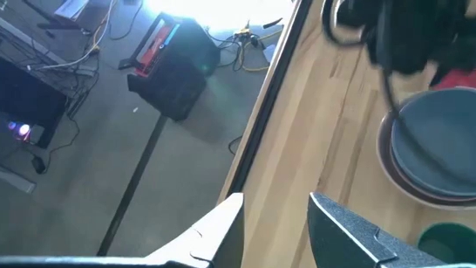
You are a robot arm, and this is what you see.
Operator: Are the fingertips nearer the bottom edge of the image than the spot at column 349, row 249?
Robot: No.
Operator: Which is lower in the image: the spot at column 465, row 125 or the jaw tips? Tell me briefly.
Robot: In the image, the jaw tips appear lower than the spot at column 465, row 125.
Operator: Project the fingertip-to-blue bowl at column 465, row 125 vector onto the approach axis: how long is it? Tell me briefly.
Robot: Approx. 11.8in.
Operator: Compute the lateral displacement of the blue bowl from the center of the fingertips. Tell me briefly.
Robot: I'd say 11.9in to the right.
